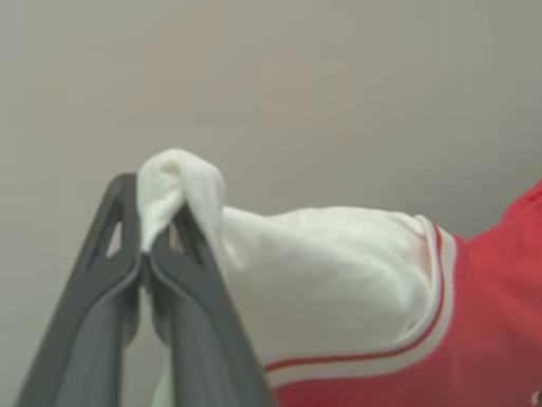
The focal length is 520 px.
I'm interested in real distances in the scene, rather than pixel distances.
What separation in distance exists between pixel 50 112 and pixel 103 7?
0.087m

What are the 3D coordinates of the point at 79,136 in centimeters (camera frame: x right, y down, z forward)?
(-14.4, -5.0, 37.2)

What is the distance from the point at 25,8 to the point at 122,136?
0.395ft

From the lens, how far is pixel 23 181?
36.5cm

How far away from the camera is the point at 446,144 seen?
551mm

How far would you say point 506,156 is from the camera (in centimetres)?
59.7

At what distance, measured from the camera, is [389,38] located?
46.9 centimetres

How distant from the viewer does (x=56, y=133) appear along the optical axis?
363mm

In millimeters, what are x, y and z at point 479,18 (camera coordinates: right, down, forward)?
(182, -167, 507)

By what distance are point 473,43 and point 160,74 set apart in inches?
11.72

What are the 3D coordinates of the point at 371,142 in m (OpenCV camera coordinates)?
(0.088, -0.057, 0.506)

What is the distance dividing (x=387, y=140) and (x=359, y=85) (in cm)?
6.6

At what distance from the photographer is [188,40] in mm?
385

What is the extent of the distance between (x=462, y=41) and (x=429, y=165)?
11.8 cm

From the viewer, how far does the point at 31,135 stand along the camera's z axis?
0.354 meters

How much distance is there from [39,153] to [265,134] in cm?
19.1

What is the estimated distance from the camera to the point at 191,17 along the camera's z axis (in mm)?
378

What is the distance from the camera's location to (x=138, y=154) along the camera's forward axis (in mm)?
399
